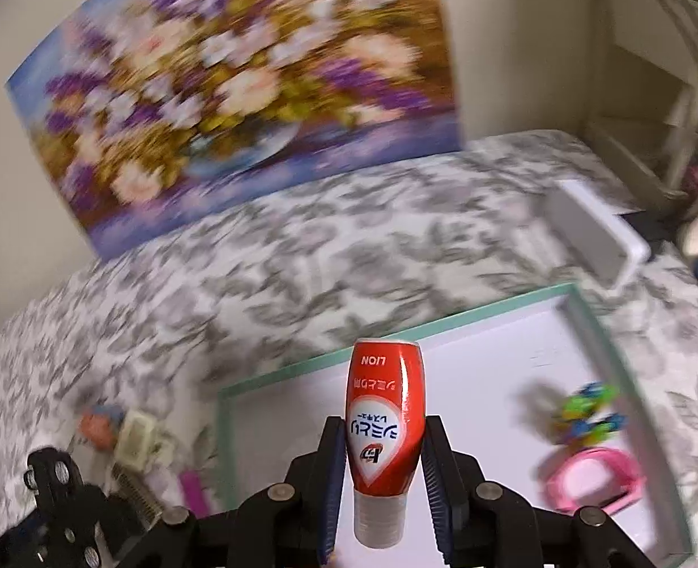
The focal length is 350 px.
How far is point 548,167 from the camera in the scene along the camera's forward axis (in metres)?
0.37

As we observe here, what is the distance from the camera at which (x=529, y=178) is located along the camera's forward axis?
360 millimetres

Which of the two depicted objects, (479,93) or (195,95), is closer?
(195,95)

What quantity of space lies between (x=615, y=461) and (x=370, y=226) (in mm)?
303

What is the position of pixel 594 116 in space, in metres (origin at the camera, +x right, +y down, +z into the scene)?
(0.391, -0.300, 0.425)

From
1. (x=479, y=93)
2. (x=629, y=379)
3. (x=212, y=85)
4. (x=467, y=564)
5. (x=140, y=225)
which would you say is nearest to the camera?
(x=467, y=564)

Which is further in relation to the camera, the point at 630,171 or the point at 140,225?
the point at 140,225

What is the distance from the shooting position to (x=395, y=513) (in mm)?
102

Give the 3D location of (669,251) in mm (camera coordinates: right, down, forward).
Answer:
(339, -53, 256)

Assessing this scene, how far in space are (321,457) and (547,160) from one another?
1.452 ft

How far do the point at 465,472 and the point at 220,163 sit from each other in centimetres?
44.3

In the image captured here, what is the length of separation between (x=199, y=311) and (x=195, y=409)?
10.9cm

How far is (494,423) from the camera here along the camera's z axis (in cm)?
20.6

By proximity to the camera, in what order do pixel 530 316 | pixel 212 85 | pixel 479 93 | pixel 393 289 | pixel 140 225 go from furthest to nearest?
pixel 140 225
pixel 479 93
pixel 212 85
pixel 393 289
pixel 530 316

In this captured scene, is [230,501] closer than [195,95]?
Yes

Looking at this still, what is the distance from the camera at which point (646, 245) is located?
23.2 cm

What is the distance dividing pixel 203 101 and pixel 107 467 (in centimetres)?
41.7

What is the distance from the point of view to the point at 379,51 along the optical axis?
0.34 metres

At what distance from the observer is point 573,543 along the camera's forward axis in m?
0.05

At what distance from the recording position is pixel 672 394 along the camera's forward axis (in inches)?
6.88

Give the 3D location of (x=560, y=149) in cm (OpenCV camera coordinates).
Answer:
(28.2, -19.8, 39.1)

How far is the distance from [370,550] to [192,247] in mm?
395

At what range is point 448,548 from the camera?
2.32 inches
